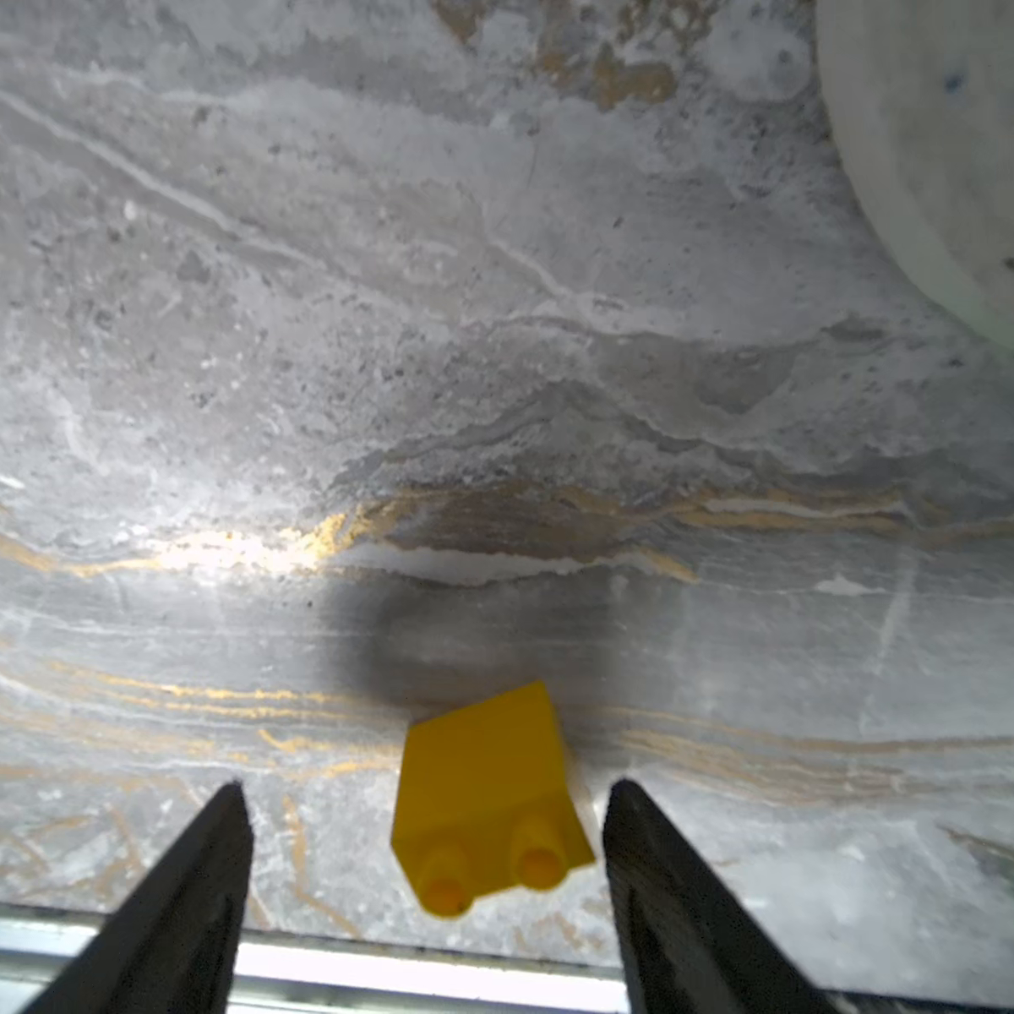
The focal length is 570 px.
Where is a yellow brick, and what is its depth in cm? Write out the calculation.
Pixel: (487, 832)
Endpoints: (392, 829), (566, 779)
Size in pixels = √((566 - 392)² + (829 - 779)²) = 181 px
Physical size ≈ 3.2 cm
Distance = focal length × physical size / size in pixels = 570 × 3.2 / 181 = 10.1 cm
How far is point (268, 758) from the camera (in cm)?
12.9
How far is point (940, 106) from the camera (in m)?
0.082
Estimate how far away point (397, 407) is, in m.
0.107
